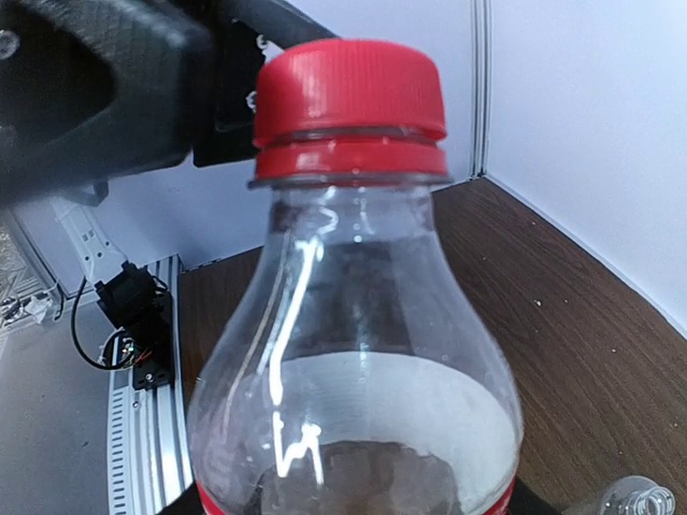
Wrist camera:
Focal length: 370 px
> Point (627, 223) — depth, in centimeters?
48.0 centimeters
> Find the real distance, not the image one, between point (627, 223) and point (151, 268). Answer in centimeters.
89.0 centimeters
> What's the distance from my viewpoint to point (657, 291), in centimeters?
44.5 centimeters
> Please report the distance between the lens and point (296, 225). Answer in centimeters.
6.1 centimeters
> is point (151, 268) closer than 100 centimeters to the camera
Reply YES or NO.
YES
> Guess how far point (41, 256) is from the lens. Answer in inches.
22.3 inches
